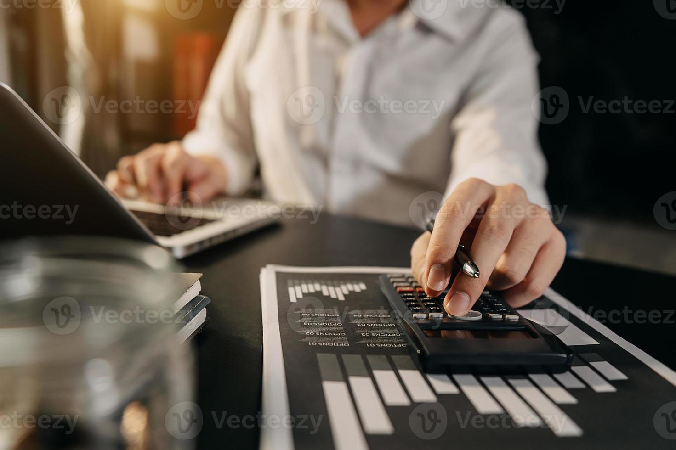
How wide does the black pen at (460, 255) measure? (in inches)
0.4 inches

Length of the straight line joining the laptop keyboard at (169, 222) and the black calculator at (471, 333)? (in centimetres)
35.4 centimetres

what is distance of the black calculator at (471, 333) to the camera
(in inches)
14.5 inches

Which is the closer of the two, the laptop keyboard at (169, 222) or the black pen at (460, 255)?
the black pen

